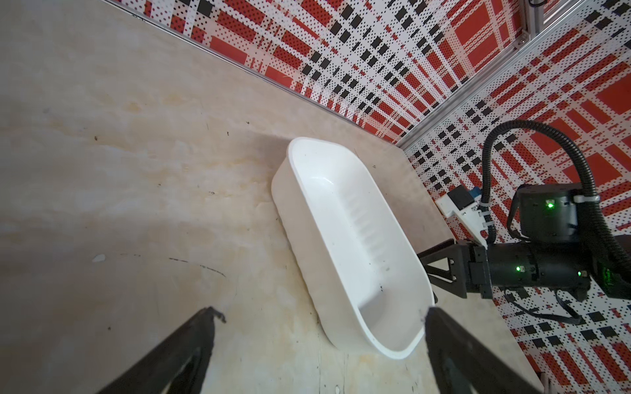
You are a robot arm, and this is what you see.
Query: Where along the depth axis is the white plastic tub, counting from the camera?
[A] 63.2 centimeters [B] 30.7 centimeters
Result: B
